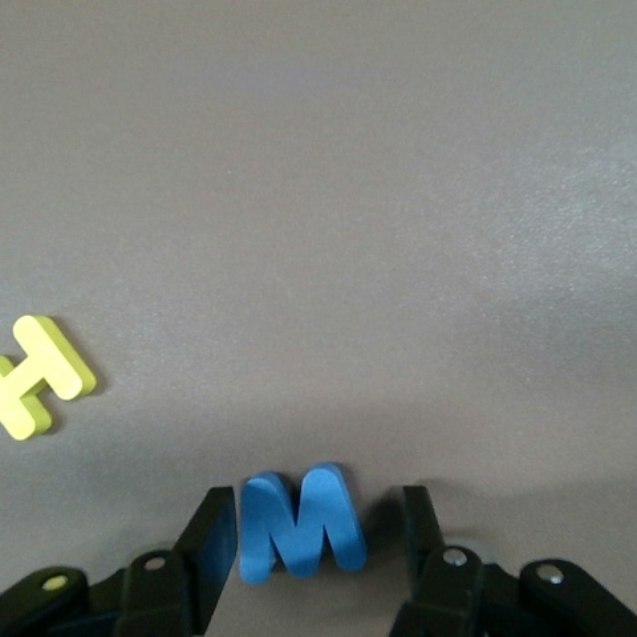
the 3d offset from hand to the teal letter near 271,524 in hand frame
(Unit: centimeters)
1.3 cm left, 0.0 cm down, 1.1 cm back
